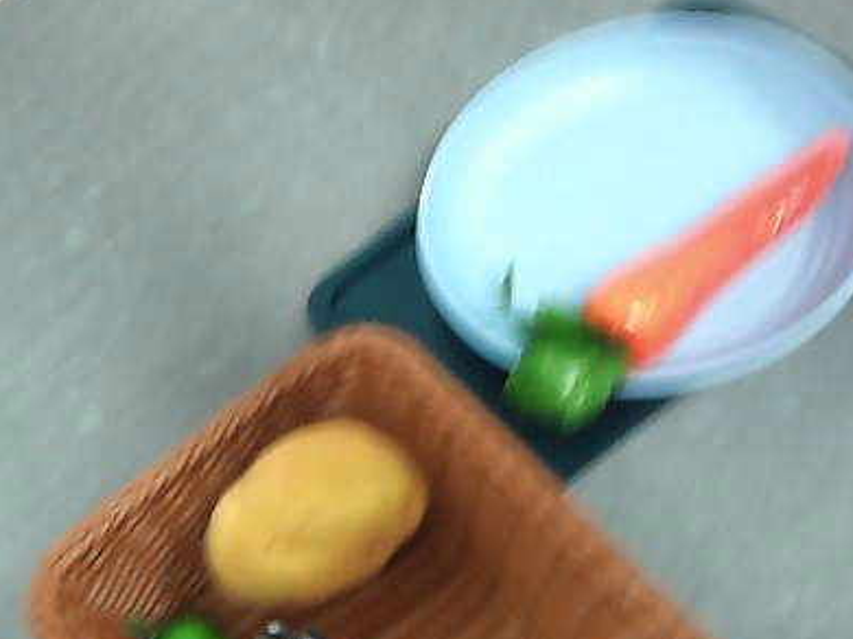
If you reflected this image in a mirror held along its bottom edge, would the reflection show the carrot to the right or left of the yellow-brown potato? Right.
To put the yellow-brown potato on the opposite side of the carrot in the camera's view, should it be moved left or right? Right.
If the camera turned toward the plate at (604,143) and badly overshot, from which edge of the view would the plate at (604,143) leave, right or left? Left.
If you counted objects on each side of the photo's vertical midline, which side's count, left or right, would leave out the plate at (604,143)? Left.
